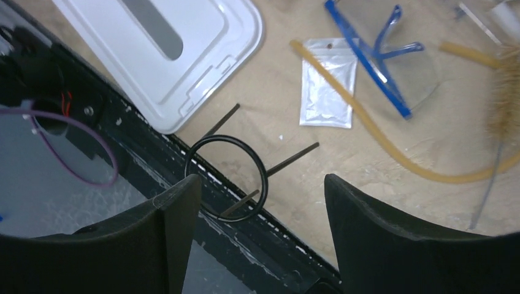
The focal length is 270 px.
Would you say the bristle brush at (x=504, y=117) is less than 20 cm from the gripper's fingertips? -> No
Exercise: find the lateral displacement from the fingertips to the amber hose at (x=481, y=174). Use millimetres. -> That's 229 mm right.
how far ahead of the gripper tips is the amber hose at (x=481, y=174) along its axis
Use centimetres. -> That'd be 7.2 cm.
